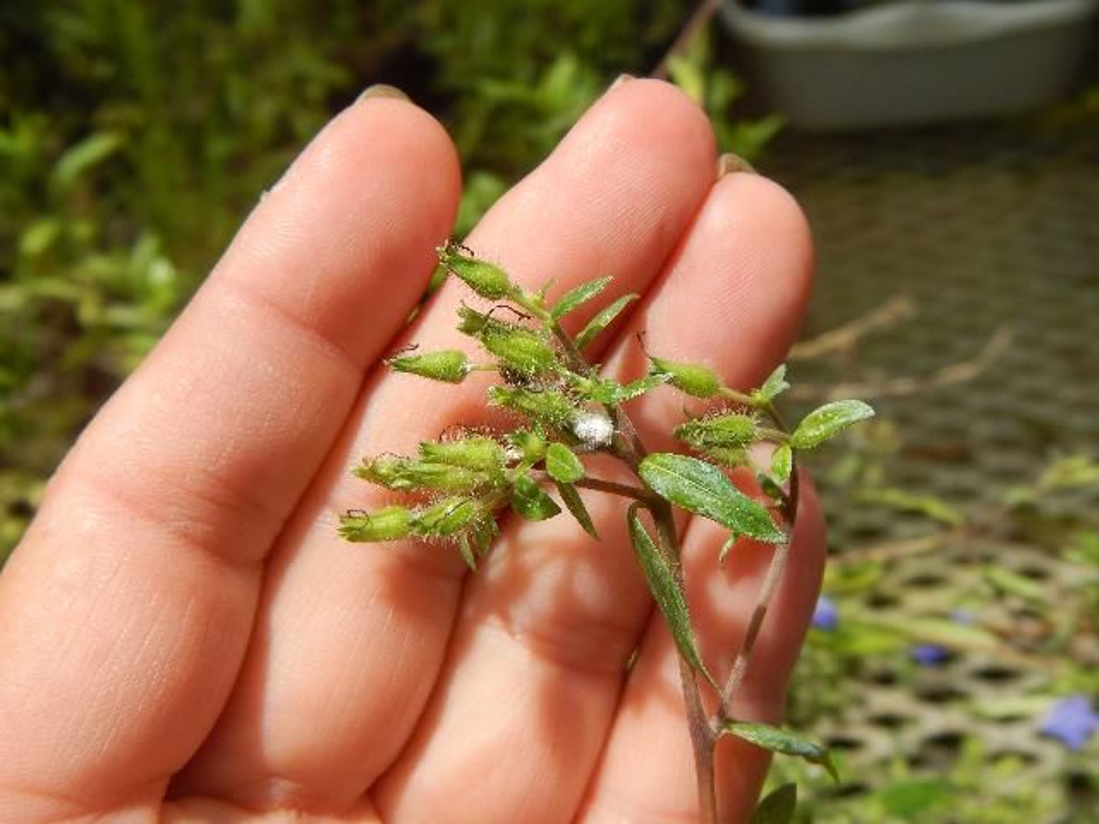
How far apart, point to point, are the unripe seed capsule @ 478,273 and the green leaf @ 667,593 (cm)? Round it. Leave out the unit.
3
Distance of the unripe seed capsule @ 478,273 from the lens (cm)? Round it. Leave out the unit.
19
Need depth of the green leaf @ 667,593 from the camera. Use cm. Round it. Leave out the unit.
19
